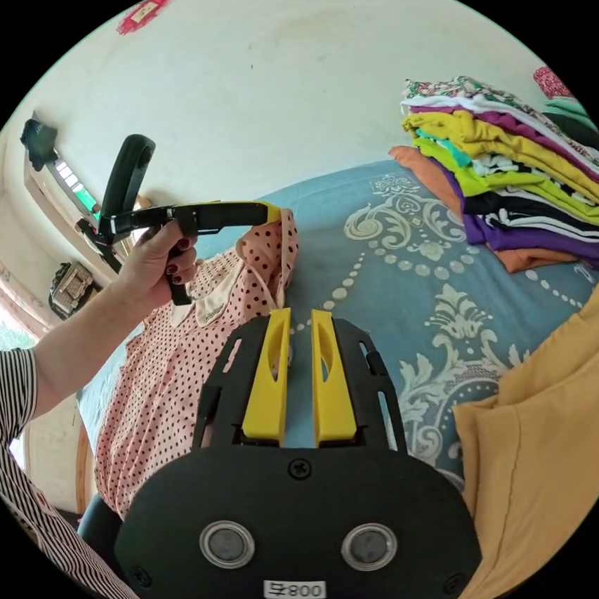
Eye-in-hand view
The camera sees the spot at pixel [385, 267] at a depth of 245 millimeters.
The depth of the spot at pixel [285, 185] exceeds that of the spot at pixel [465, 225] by 413 millimeters.
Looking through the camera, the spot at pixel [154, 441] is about 221 millimeters away.
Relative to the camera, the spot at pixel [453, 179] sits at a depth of 216 millimeters.
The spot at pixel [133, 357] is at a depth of 405 millimeters.
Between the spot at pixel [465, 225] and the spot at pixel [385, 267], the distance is 133 millimeters.
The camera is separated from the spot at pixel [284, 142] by 494 millimeters.
